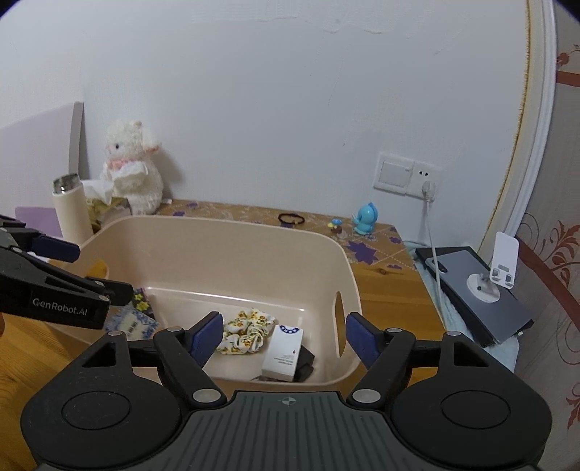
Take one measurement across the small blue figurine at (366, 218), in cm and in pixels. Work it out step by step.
Actual size ≈ 5.5 cm
Edges: (352, 218), (377, 218)
Apparent size = 377 - 352 = 25 px
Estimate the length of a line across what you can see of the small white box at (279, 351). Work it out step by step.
Actual size ≈ 3.1 cm
Edges: (267, 348), (298, 356)
Apparent size = √((298 - 267)² + (356 - 348)²) = 32 px
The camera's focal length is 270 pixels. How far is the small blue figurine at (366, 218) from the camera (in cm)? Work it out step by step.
Depth = focal length × actual size / apparent size = 270 × 5.5 / 25 = 59.4 cm
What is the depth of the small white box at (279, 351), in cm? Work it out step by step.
Depth = focal length × actual size / apparent size = 270 × 3.1 / 32 = 26.2 cm
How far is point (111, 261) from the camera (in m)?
0.296
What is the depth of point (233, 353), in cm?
28.7
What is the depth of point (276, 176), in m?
0.606
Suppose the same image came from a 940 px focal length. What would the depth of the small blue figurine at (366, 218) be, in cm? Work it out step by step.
Depth = focal length × actual size / apparent size = 940 × 5.5 / 25 = 206.8 cm
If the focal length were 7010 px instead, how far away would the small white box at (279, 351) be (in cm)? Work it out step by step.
Depth = focal length × actual size / apparent size = 7010 × 3.1 / 32 = 679.1 cm
